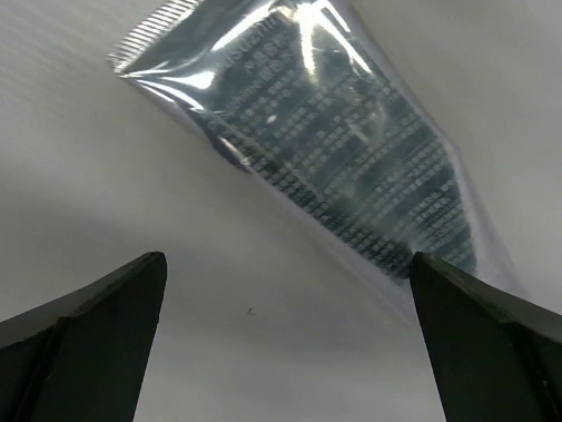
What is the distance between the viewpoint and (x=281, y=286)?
0.204 meters

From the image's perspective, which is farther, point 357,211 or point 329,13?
point 357,211

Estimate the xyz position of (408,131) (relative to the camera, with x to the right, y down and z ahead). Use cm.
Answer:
(4.1, -2.5, 13.7)

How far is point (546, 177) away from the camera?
0.605 feet

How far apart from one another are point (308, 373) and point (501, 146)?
0.150 meters

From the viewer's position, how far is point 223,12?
123 millimetres

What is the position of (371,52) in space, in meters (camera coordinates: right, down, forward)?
(0.028, -0.048, 0.131)

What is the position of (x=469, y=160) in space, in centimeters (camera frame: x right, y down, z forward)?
(7.8, -2.1, 17.8)

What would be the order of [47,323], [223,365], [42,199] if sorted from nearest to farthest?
[47,323] < [42,199] < [223,365]

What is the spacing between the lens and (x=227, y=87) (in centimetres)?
12.8

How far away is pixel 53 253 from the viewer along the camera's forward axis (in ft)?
0.615

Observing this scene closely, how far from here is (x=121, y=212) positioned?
0.589 ft

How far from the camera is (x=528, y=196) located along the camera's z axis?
0.189m

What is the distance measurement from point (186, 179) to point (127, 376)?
8.0 cm

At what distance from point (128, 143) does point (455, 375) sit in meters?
0.134

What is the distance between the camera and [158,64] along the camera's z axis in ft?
0.415

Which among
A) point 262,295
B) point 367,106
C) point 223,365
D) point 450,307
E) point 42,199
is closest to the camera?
point 450,307

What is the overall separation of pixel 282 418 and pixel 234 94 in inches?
7.86

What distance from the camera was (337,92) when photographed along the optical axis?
13.1cm

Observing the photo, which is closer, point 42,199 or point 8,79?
point 8,79

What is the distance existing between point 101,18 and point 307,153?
82 mm

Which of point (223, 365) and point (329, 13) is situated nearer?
point (329, 13)
